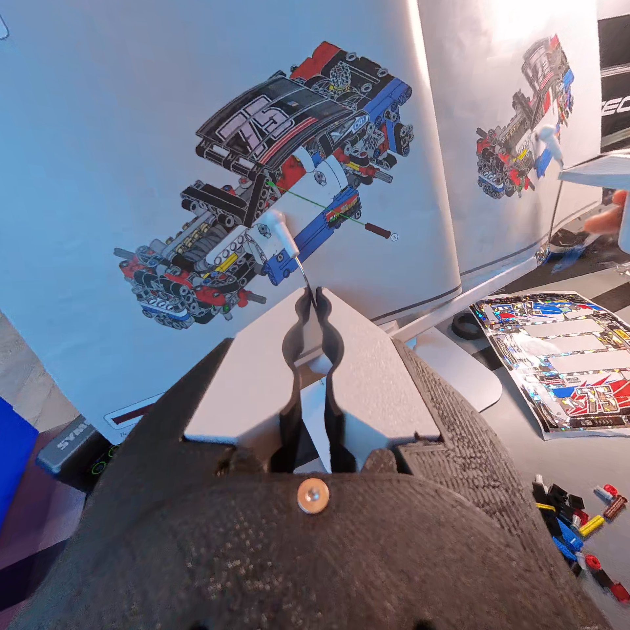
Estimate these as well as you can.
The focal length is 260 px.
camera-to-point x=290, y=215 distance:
13.9 cm
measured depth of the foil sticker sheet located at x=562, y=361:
30.2 cm
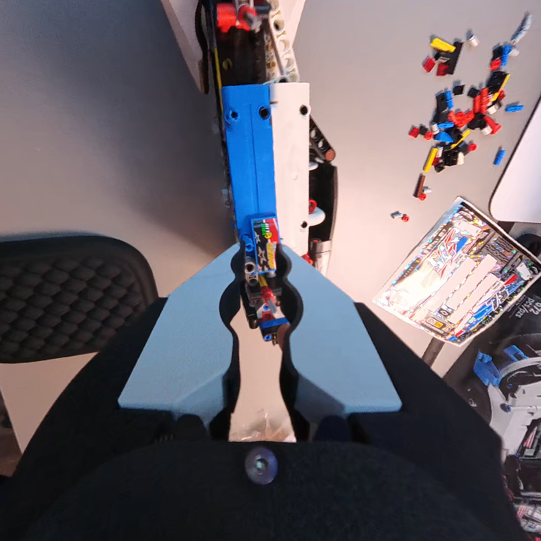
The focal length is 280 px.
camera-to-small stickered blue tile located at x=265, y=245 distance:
16.3 cm
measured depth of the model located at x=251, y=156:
14.6 cm
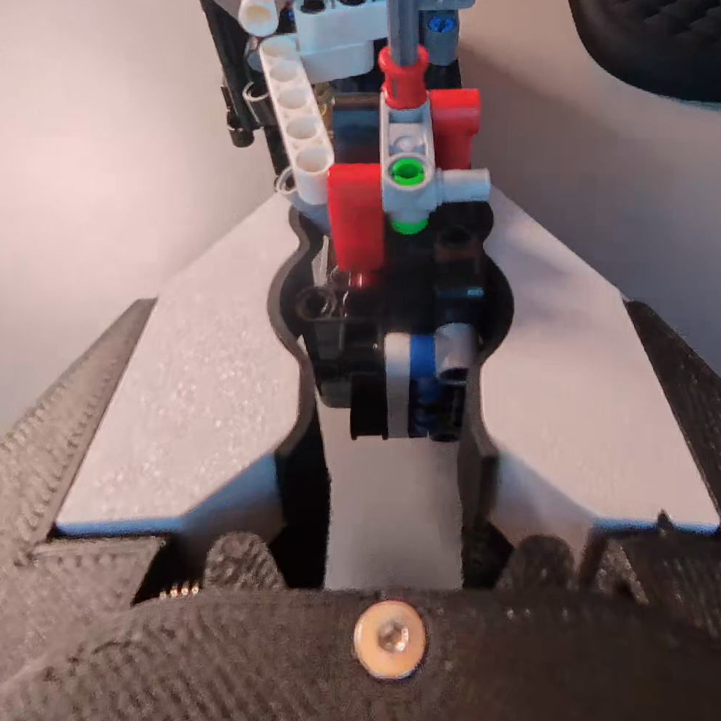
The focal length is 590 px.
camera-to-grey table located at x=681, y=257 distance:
20.8 cm
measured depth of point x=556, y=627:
5.6 cm
